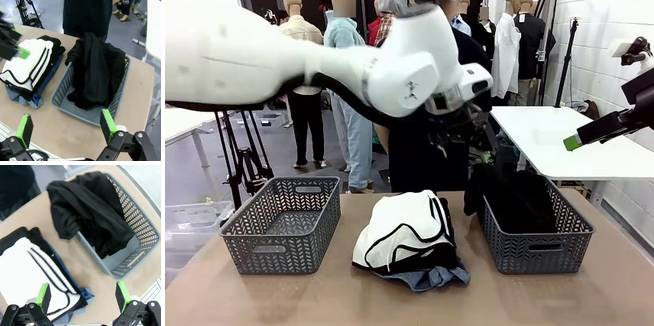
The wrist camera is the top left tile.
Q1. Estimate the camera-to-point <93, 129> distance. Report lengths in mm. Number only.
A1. 469

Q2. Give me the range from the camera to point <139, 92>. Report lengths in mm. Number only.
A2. 542

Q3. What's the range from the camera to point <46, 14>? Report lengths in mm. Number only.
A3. 2179

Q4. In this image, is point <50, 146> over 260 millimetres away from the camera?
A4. yes

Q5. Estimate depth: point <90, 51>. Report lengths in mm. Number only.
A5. 470

